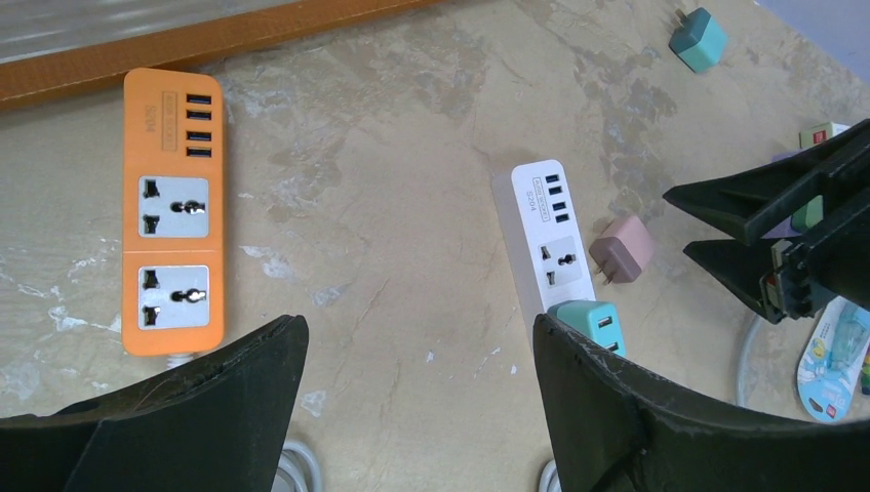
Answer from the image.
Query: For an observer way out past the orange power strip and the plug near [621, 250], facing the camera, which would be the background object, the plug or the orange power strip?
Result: The orange power strip.
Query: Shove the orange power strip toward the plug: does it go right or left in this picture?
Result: Right.
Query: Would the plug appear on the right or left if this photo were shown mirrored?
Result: Left.
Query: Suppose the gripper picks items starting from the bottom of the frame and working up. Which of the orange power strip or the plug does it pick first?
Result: The plug.
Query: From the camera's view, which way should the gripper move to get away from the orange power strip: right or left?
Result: Right.
